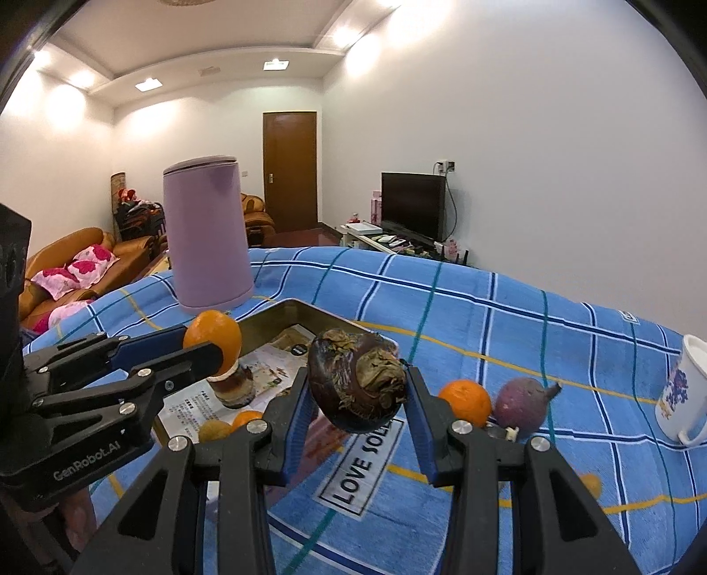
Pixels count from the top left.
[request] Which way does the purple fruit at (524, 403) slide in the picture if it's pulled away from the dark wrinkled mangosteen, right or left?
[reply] right
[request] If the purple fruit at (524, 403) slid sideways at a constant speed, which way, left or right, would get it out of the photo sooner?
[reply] right
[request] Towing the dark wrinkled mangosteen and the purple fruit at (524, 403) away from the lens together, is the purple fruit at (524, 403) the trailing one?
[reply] no
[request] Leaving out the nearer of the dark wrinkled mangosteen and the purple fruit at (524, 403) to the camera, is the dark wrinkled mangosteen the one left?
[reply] no
